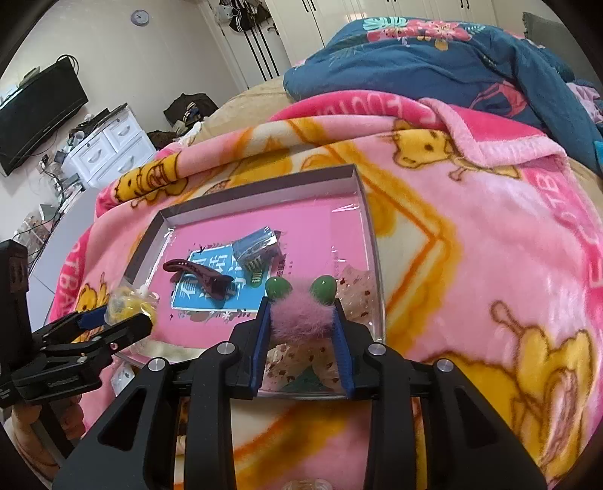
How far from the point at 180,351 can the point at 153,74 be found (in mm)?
2462

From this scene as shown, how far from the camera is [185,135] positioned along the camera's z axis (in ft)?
2.538

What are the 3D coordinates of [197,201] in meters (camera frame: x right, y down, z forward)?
(-0.147, -0.067, 0.305)

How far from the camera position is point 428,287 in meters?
0.170

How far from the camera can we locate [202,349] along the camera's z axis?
0.629ft

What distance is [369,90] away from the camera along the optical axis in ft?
1.050

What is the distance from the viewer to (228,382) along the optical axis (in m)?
0.062

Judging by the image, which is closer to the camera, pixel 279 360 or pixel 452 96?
pixel 279 360

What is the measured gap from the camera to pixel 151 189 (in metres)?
0.411

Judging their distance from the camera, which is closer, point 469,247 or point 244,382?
point 244,382

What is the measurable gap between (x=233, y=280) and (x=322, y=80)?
449mm

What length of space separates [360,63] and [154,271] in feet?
1.678

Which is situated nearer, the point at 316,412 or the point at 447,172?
the point at 316,412

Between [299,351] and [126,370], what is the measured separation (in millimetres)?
214

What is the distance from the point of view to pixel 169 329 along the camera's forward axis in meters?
0.216

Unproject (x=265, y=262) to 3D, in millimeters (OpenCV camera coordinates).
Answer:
(-34, 14, 231)

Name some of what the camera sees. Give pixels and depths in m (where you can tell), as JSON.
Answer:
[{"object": "shallow pink-bottomed box", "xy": [256, 190], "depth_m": 0.286}, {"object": "white dresser", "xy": [109, 146]}, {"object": "pink cartoon blanket", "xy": [472, 245], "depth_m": 0.173}, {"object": "maroon hair clip", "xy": [198, 277], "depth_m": 0.217}, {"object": "dotted mesh bow", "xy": [355, 293]}, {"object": "blue clip", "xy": [256, 248], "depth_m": 0.213}]

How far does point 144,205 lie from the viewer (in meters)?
0.407
